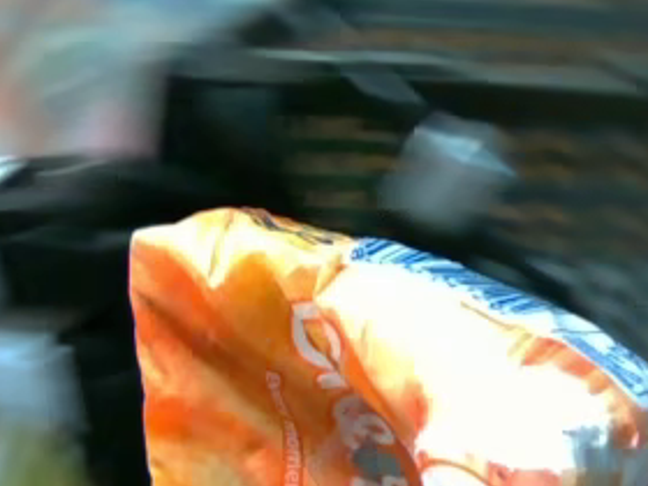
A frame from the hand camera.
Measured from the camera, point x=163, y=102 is 345 millimeters away.
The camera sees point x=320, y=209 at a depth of 368 millimeters.
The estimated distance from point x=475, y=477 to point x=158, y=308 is 67 millimeters.
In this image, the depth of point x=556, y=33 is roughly 613 millimeters.
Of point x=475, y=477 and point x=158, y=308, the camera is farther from point x=158, y=308.
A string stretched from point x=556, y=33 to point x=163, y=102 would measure 390 millimeters.
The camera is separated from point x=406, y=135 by 354 millimeters.
